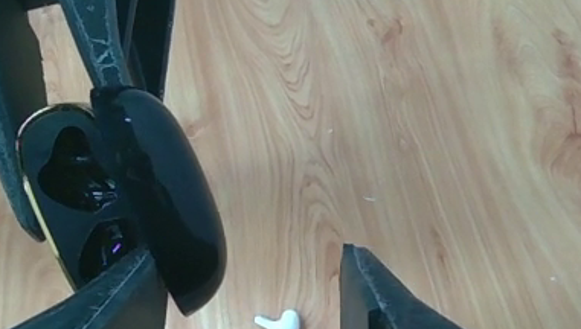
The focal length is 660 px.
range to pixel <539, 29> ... 48 centimetres.
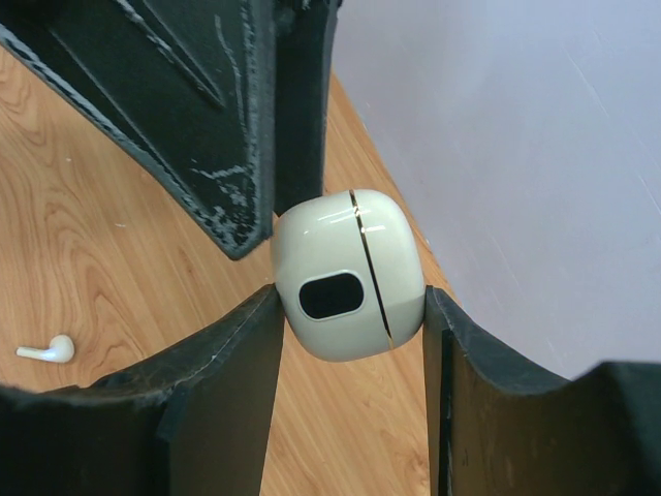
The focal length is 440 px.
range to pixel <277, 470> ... 36 centimetres.
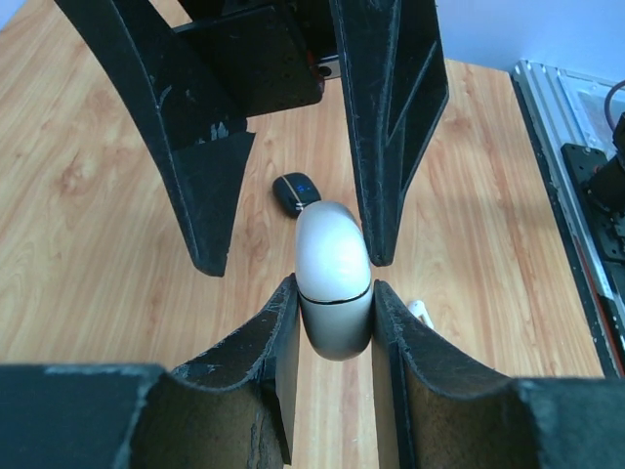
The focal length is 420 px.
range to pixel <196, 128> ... 16 centimetres.
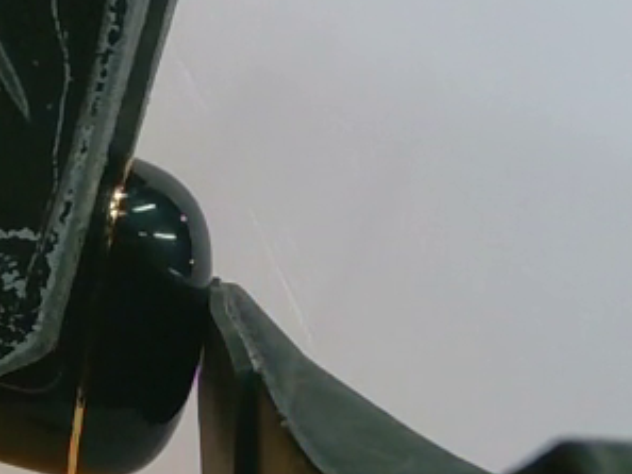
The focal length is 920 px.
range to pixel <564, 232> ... 46 centimetres.
